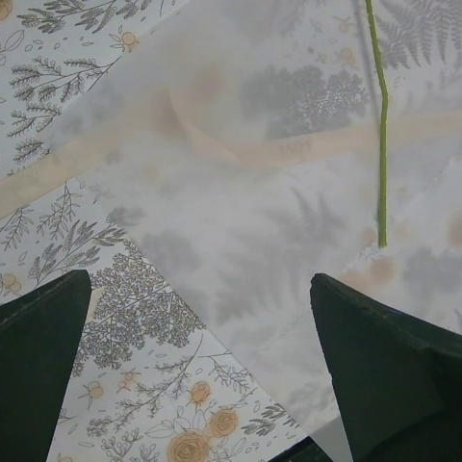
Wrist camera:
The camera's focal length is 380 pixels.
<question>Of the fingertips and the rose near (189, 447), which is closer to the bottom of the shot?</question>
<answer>The rose near (189, 447) is nearer the bottom of the shot than the fingertips.</answer>
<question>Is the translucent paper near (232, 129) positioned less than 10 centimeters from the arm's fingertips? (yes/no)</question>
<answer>no</answer>
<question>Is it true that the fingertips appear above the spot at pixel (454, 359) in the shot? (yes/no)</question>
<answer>Yes.</answer>
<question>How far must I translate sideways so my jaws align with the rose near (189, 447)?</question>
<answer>Seen from the wrist camera, the rose near (189, 447) is offset from the fingertips by 11 millimeters to the left.</answer>
